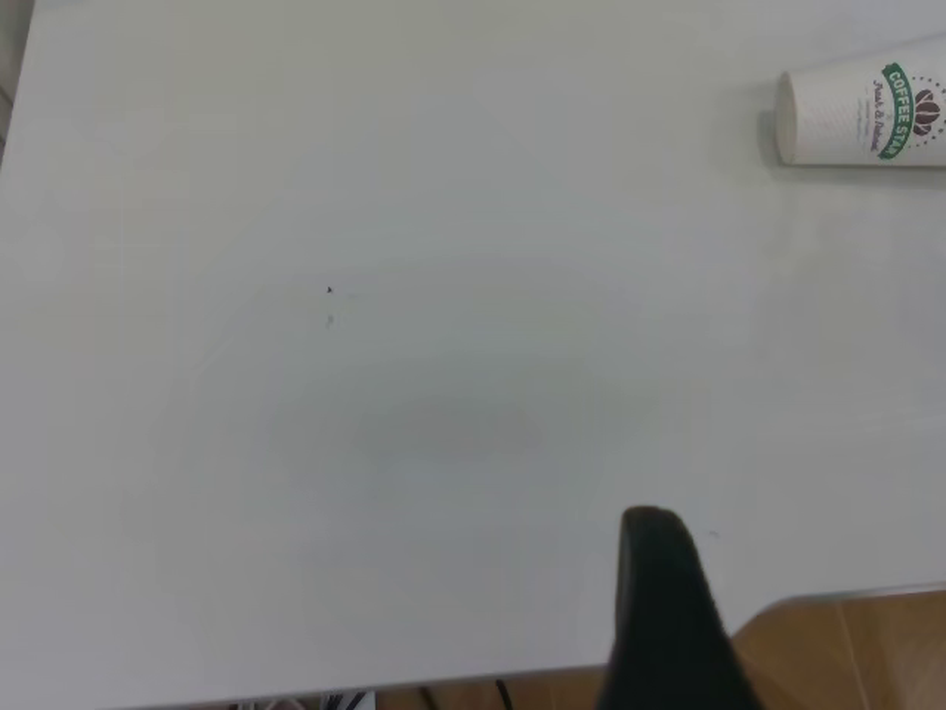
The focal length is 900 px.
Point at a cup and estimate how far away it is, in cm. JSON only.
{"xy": [869, 116], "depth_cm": 53.2}
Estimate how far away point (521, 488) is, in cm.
49.4
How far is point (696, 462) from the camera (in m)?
0.499
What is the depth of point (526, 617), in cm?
46.3
